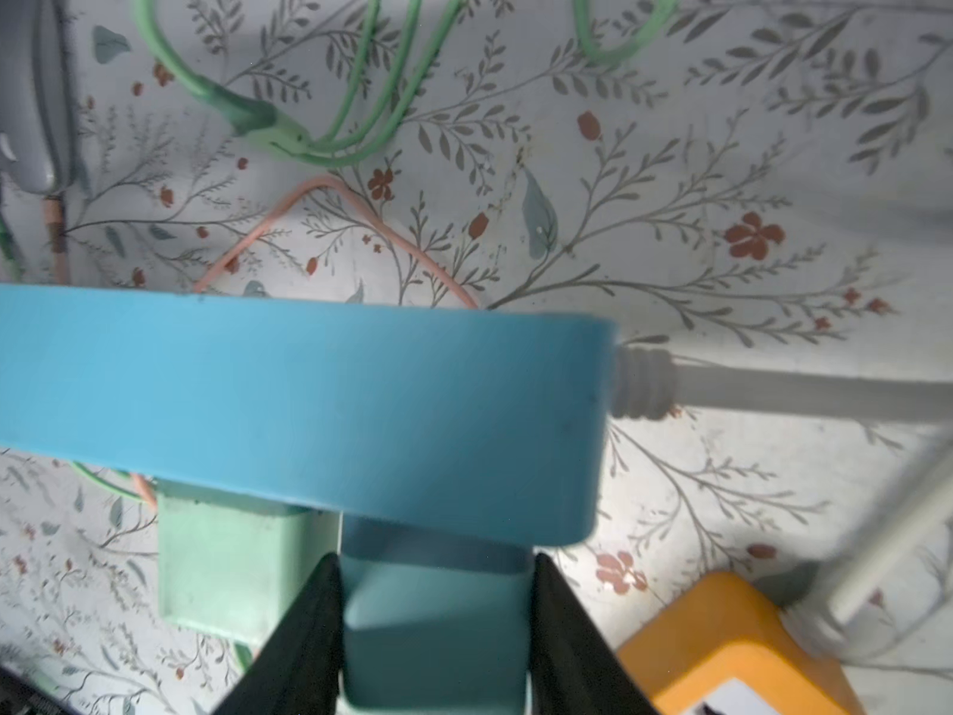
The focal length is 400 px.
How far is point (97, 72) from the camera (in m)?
0.23
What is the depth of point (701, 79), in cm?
12.9
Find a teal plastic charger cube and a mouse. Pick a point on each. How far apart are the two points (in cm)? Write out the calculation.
Teal plastic charger cube: at (435, 618), depth ≈ 7.6 cm
Mouse: at (28, 105), depth ≈ 22.3 cm
Difference across the image ≈ 28.8 cm
Depth difference = 22.3 − 7.6 = 14.7 cm
Distance = √(difference across the image² + depth difference²) = √(28.8² + 14.7²) = 32.3 cm
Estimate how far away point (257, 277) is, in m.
0.21
